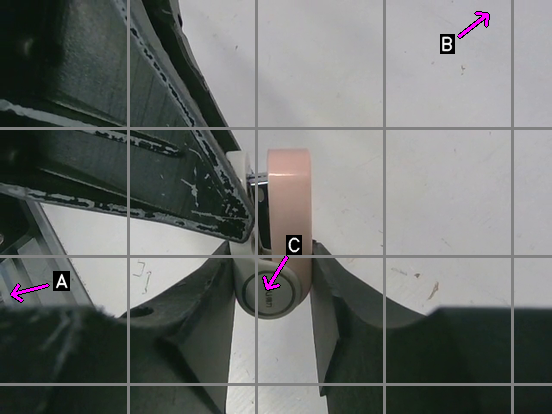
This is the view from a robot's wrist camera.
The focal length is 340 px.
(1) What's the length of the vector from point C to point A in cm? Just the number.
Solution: 32.5
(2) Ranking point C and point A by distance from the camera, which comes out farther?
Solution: point A
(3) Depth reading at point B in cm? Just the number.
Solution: 33.8
